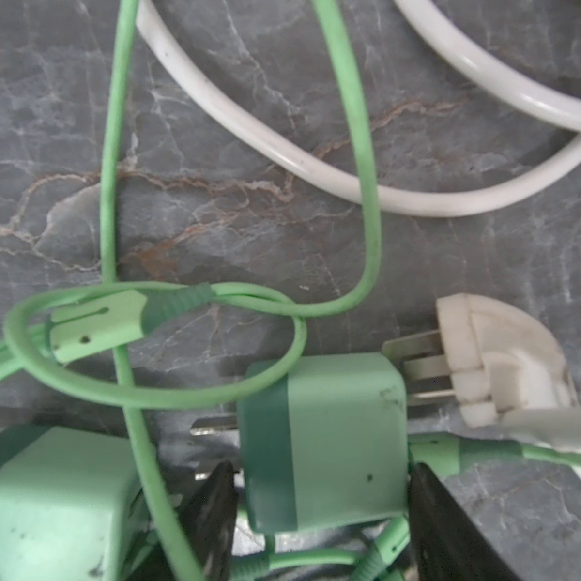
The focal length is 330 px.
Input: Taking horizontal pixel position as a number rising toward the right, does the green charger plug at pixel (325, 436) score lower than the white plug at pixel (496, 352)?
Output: yes
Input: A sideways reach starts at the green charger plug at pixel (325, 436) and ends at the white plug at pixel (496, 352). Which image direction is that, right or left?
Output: right
